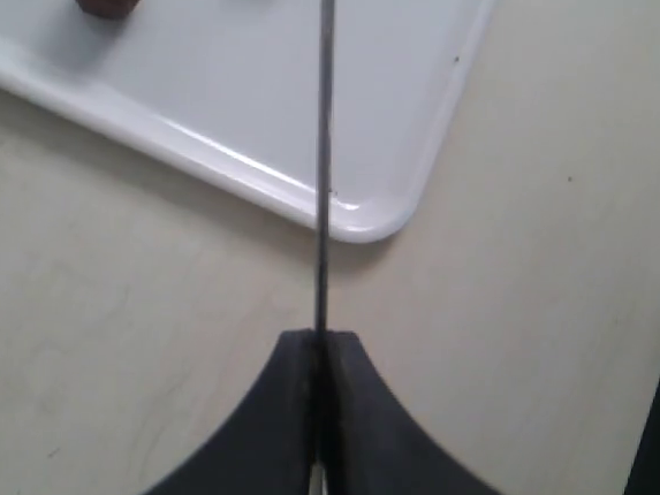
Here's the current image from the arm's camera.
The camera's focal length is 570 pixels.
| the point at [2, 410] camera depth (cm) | 21.6 |
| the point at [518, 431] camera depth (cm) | 27.5 |
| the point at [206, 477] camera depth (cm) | 6.7 |
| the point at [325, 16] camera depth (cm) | 25.5 |
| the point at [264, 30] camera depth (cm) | 24.7 |
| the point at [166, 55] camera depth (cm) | 23.6 |
